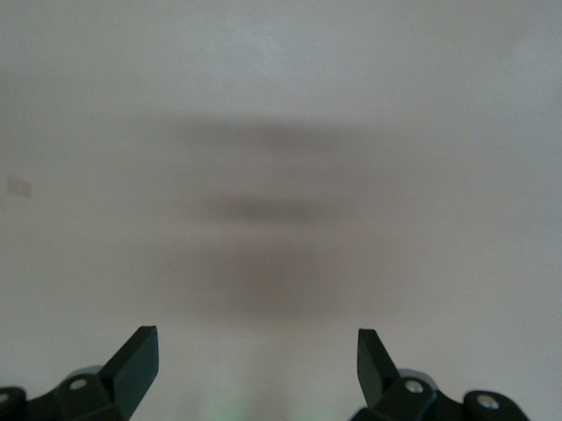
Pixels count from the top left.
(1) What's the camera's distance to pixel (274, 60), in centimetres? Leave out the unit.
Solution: 41.5
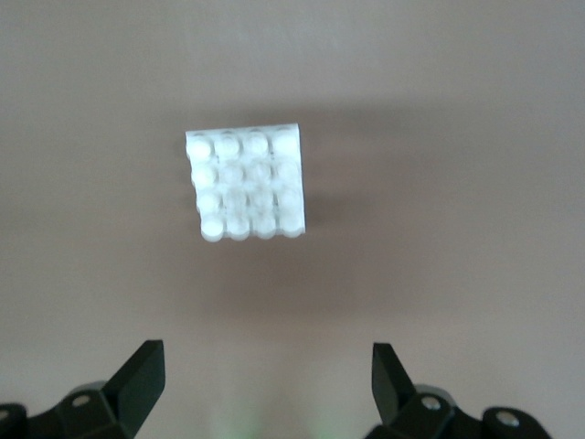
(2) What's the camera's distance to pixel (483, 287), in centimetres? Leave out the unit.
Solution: 47.8
